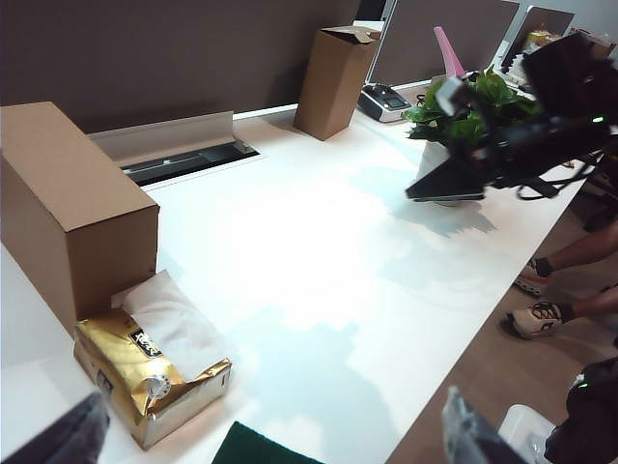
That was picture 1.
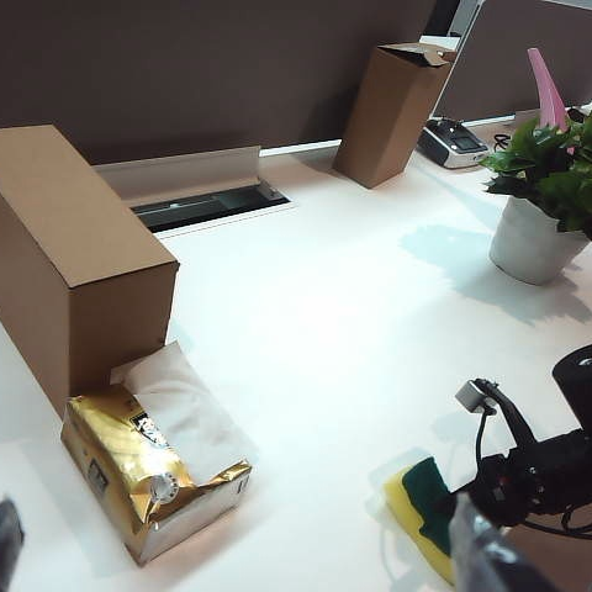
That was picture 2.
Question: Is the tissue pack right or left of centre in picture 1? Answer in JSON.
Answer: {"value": "left"}

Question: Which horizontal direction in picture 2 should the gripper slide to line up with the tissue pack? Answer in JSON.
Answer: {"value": "left"}

